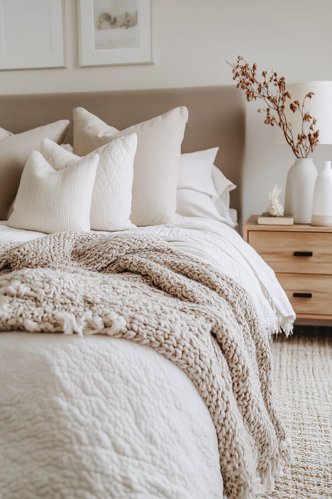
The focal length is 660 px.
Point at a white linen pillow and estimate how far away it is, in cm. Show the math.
Pixel: (146, 159)
Opposite edges: (81, 107), (174, 218)
Apparent span = sqrt((174 - 81)^2 + (218 - 107)^2) = 145 px
Real span: about 64.0 cm
Distance from the camera = focal length * real span / apparent span = 660 * 64.0 / 145 = 291.3 cm
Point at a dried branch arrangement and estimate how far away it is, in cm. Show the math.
Pixel: (277, 105)
Opposite edges: (237, 57), (314, 148)
Apparent span = sqrt((314 - 237)^2 + (148 - 57)^2) = 119 px
Real span: about 57.1 cm
Distance from the camera = focal length * real span / apparent span = 660 * 57.1 / 119 = 316.7 cm
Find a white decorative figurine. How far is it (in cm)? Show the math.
Pixel: (275, 202)
Opposite edges: (275, 183), (275, 216)
Apparent span = 216 - 183 = 33 px
Real span: about 15.1 cm
Distance from the camera = focal length * real span / apparent span = 660 * 15.1 / 33 = 302.0 cm
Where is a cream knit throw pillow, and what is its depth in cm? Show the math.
Pixel: (105, 180)
Opposite edges: (48, 139), (134, 227)
Apparent span = sqrt((134 - 48)^2 + (227 - 139)^2) = 123 px
Real span: about 50.3 cm
Distance from the camera = focal length * real span / apparent span = 660 * 50.3 / 123 = 269.9 cm
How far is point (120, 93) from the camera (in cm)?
341.8
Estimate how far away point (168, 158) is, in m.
2.932
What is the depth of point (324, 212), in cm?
301.1
